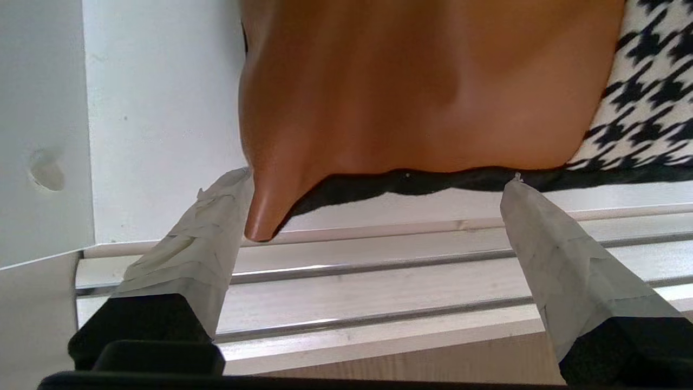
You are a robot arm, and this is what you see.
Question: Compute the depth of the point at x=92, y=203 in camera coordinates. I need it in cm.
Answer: 20.9 centimeters, roughly.

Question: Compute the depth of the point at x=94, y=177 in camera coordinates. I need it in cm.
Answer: 21.5 centimeters, roughly.

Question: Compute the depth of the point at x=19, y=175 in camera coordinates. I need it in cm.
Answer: 15.1 centimeters, roughly.

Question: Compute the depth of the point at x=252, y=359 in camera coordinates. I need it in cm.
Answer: 26.5 centimeters, roughly.

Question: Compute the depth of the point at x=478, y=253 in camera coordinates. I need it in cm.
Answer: 30.5 centimeters, roughly.

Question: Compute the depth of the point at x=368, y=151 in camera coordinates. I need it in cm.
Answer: 18.8 centimeters, roughly.

